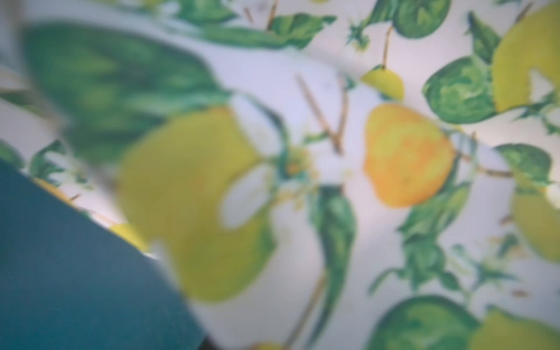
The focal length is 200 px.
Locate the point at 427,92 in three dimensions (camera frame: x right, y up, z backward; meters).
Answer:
(0.058, 0.034, -0.074)

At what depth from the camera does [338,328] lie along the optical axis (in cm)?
7.0

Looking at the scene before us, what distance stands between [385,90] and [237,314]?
9.0 cm

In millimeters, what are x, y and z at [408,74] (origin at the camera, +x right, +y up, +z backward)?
(50, 40, -74)

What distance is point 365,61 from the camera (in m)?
0.074

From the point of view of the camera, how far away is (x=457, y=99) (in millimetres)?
73

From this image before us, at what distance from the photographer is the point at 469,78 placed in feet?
0.232

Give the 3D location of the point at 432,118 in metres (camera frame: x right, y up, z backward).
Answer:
(0.060, 0.025, -0.075)

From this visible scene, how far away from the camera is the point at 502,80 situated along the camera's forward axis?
69 millimetres

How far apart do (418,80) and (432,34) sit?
14mm

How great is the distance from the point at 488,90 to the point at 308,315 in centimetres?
9.6

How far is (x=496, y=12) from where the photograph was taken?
8.4cm

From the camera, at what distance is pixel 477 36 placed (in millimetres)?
67

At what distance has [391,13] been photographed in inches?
2.68

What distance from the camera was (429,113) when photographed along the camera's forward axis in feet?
0.248
